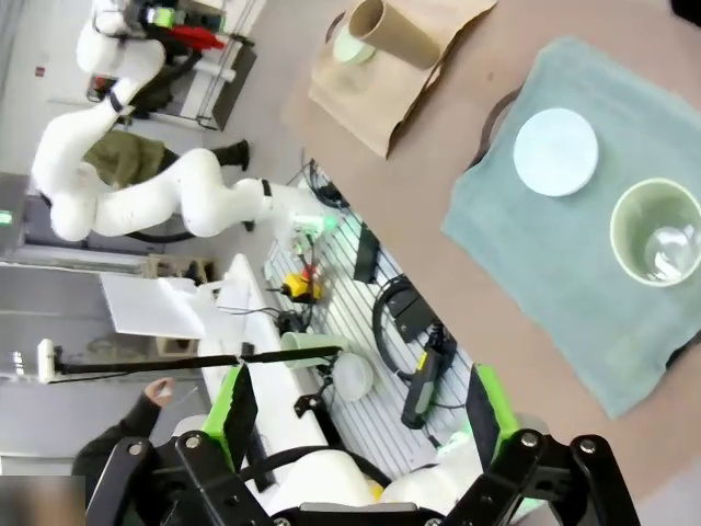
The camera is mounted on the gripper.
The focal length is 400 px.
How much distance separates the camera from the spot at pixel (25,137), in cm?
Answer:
302.9 cm.
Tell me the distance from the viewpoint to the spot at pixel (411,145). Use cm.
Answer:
68.6 cm.
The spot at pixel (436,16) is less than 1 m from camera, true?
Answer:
Yes.
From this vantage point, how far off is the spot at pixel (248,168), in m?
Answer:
3.165 m.
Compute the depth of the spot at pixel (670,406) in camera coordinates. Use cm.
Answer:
34.1 cm.
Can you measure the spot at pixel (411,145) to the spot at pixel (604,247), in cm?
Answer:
38.8 cm.
